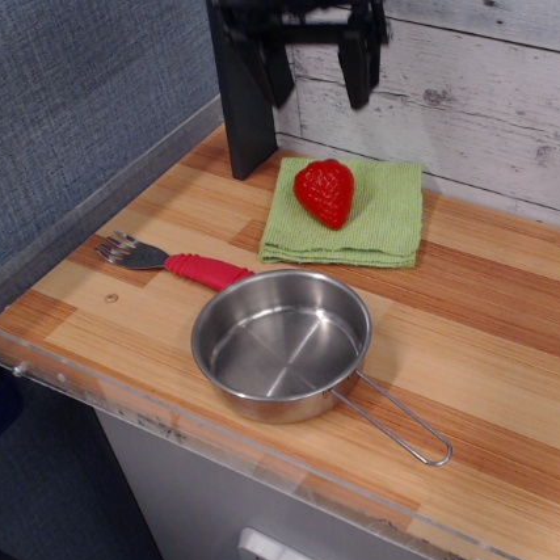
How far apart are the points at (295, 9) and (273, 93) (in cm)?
6.2
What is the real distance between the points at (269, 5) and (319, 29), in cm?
3.0
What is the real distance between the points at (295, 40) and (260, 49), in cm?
2.1
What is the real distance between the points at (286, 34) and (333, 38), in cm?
2.8
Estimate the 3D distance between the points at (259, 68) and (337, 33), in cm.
5.4
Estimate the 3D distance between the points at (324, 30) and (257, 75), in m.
0.052
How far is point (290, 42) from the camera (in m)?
0.455
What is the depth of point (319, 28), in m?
0.444
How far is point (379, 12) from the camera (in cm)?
42.7
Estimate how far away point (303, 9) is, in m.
0.427
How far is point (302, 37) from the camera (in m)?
0.450
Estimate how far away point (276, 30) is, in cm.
45.1
